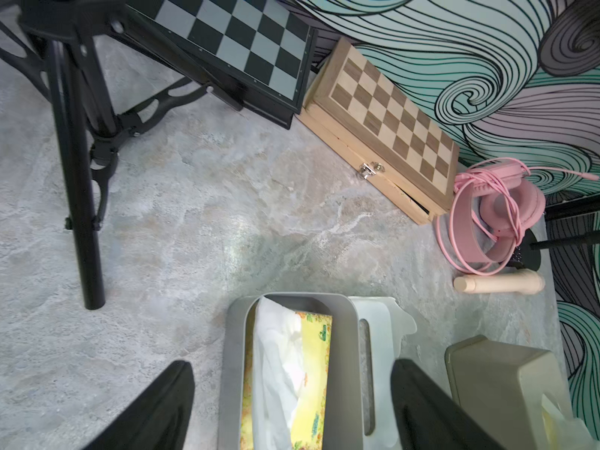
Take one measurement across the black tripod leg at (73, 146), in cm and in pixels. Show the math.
Physical span ≈ 19.4 cm
Edge pixels: (59, 42), (95, 309)
Span in pixels = sqrt((95 - 59)^2 + (309 - 42)^2) = 269 px
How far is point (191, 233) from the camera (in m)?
0.290
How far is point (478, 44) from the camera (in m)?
0.387
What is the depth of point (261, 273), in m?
0.314
